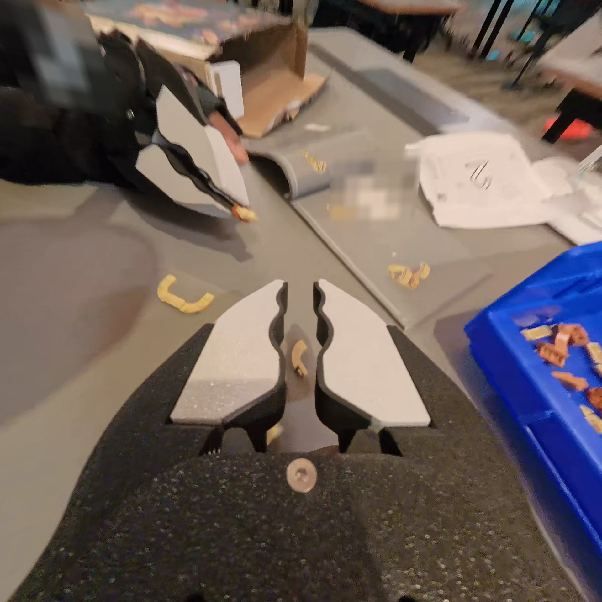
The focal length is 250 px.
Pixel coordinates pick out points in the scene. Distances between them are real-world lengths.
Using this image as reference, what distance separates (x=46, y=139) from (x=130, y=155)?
0.419 ft

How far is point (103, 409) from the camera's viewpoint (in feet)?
0.54

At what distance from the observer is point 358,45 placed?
2.047ft

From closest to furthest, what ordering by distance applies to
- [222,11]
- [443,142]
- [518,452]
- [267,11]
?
1. [518,452]
2. [443,142]
3. [222,11]
4. [267,11]

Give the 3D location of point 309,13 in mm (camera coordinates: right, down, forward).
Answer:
(96, -3084, 2713)

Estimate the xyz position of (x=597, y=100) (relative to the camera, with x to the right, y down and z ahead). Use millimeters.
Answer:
(1259, -851, 1072)

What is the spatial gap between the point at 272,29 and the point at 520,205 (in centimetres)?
48.9

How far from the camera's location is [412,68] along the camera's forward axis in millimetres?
560

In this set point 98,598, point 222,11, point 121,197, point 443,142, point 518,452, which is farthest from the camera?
point 222,11

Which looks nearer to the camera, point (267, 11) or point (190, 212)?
point (190, 212)

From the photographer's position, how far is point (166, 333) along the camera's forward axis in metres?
0.20

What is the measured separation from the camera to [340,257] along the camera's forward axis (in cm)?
24.9

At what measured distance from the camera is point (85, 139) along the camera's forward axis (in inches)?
9.62

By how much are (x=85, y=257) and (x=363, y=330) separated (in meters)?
0.26

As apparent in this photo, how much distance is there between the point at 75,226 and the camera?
0.807 ft

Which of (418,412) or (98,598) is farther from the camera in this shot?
(418,412)

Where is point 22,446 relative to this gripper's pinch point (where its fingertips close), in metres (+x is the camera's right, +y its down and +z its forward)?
(-0.166, 0.097, 0.007)

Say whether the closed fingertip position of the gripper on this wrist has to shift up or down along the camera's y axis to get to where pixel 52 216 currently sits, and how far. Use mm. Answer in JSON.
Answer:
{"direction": "up", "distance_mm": 75}

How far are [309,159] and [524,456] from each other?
307 mm

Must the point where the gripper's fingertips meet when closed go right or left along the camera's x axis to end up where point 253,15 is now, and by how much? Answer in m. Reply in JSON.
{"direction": "left", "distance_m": 0.078}

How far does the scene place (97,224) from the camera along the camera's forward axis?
0.25 meters

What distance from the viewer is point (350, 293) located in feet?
0.75

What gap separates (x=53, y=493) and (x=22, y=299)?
0.492 feet

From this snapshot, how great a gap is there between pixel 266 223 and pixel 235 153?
0.08 m

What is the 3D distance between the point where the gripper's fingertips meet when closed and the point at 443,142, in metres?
0.33

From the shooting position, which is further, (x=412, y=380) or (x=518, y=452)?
(x=518, y=452)

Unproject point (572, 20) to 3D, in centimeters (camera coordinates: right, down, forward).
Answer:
(292.4, -301.2, 271.5)
